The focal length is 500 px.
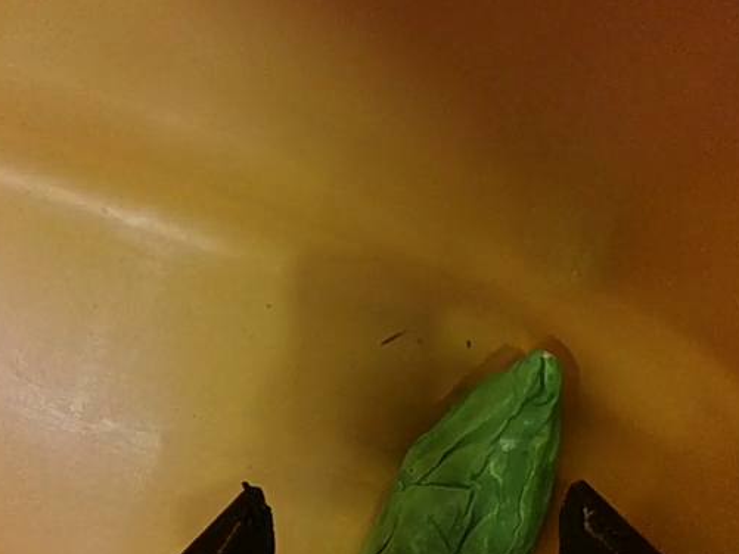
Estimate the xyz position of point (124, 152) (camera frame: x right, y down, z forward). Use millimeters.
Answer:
(-59, -29, 107)

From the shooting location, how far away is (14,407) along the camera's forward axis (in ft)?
0.365

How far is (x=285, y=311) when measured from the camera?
4.73 inches

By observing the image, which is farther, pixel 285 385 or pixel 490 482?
pixel 285 385

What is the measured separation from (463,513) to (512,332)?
0.157ft

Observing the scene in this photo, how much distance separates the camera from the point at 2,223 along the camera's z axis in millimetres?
104

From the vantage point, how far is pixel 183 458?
0.122 m

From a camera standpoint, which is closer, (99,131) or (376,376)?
(99,131)

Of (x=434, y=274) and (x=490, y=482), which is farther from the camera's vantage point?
(x=434, y=274)

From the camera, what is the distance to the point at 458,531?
0.331ft

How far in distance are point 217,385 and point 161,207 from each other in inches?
1.79

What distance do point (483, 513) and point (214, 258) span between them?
8.4 centimetres

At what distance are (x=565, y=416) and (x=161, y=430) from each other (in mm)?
100

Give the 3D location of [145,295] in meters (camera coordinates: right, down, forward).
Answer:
(-0.054, 0.005, 0.114)

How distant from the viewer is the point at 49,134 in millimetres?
103

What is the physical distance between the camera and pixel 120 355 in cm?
11.5

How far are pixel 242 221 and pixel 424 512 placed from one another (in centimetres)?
7.8

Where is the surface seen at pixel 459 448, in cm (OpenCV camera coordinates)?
(2.0, 3.9, 10.7)

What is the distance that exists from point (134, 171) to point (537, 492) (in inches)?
4.65

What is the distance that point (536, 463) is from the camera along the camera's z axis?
10.2 centimetres

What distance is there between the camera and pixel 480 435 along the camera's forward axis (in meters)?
0.105
